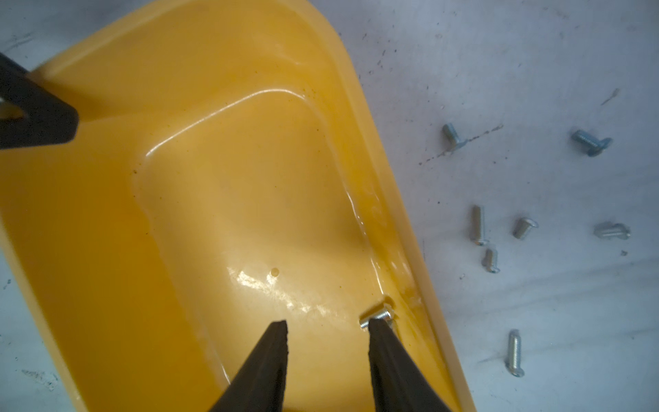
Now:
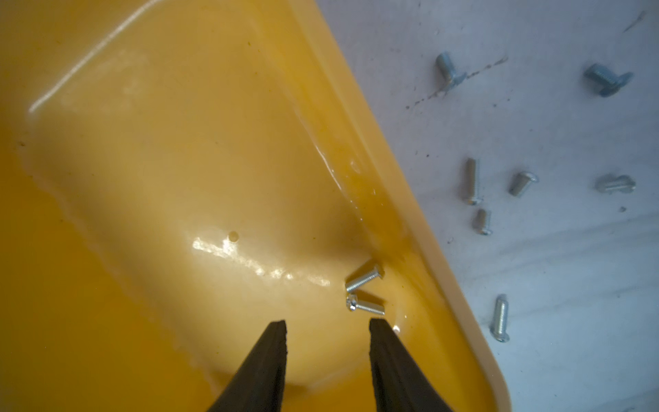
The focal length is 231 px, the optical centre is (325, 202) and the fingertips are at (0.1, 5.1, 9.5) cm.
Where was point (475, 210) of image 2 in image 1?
[483, 250]
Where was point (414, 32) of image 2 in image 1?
[424, 107]
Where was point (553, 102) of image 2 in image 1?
[546, 160]
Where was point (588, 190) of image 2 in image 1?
[587, 236]
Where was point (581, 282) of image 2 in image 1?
[591, 321]
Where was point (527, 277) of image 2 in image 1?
[536, 315]
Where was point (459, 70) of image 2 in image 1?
[461, 136]
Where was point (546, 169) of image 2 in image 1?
[546, 216]
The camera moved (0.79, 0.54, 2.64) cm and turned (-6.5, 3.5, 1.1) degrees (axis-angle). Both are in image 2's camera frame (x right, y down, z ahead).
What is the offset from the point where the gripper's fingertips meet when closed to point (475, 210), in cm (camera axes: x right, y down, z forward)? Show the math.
Same point in image 1: (483, 250)
Lens distortion: small
With the camera's turn undone = (483, 250) rotated by (6.5, -3.5, -1.1) degrees = (461, 219)
Parallax in x = 461 − 475 = -14 px
Pixels from centre = 461 − 325 = 136 px
Depth = (focal length × move right − pixels from centre × move ahead) / parallax = (231 × 0.79 − 136 × 2.64) / (-14) = (182.49 − 359.04) / (-14) = -176.55 / (-14) = 12.6 cm
Right of the camera = (x − centre x) × depth / focal length = (475 − 325) × 12.6 / 231 = 8.2 cm
Down from the camera = (y − centre y) × depth / focal length = (210 − 202) × 12.6 / 231 = 0.4 cm
Offset = (right, down, depth) − fingertips = (8.2, 0.4, 12.6) − (0.1, 5.1, 9.5) = (8.1, -4.7, 3.1) cm
Is that point where the fingertips would close? no
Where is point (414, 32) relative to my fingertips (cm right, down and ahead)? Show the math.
Same point in image 1: (424, 107)
Lens distortion: small
With the camera's turn undone = (424, 107) rotated by (6.5, -3.5, -1.1) degrees = (410, 76)
Parallax in y = 76 − 32 = 44 px
Pixels from centre = 76 − 202 = -126 px
Depth = (focal length × move down − pixels from centre × move ahead) / parallax = (231 × 0.54 − (-126) × 2.64) / 44 = (124.74 − (-332.64)) / 44 = 457.38 / 44 = 10.4 cm
Right of the camera ≈ 4.0 cm
Down from the camera ≈ -7.2 cm
Offset = (right, down, depth) − fingertips = (4.0, -7.2, 10.4) − (0.1, 5.1, 9.5) = (3.9, -12.3, 0.9) cm
Is that point where the fingertips would close? no
